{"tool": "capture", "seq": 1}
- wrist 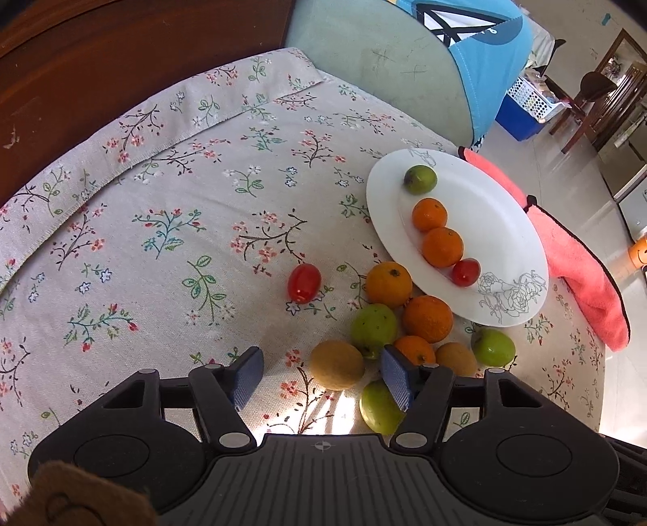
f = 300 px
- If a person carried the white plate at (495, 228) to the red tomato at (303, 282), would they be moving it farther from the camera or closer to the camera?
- closer
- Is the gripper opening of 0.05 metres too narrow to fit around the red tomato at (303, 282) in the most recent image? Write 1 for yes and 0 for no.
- 0
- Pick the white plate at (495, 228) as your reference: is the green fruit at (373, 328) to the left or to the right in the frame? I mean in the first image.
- left
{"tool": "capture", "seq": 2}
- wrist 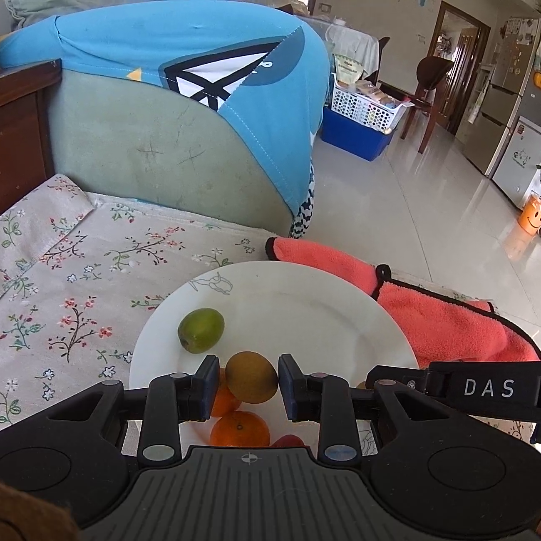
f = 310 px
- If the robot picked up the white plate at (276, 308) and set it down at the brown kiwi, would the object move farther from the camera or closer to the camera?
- closer
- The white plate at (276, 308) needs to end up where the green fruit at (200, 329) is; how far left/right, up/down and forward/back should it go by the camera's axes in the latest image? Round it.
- left: 0.05 metres; down: 0.01 metres; back: 0.05 metres
